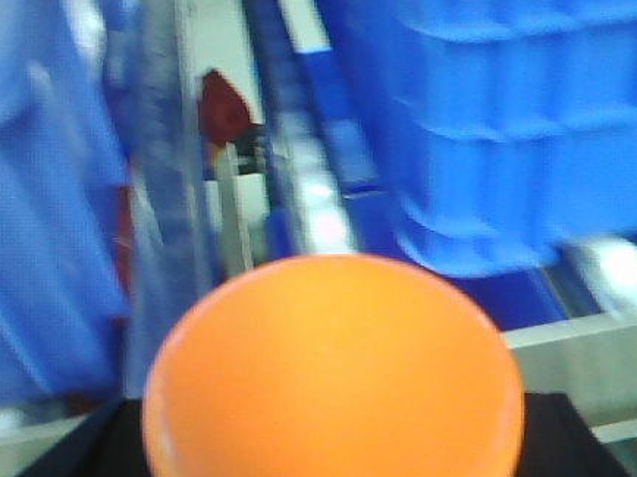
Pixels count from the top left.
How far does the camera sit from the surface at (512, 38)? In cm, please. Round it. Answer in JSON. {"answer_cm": 29}
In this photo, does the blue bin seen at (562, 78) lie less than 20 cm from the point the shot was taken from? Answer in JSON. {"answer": false}
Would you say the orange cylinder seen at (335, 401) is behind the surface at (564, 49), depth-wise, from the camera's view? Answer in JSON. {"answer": false}
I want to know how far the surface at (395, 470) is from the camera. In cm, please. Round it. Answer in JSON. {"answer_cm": 8}
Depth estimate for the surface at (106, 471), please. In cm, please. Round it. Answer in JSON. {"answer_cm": 10}
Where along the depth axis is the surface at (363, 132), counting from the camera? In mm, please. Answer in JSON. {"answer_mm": 457}
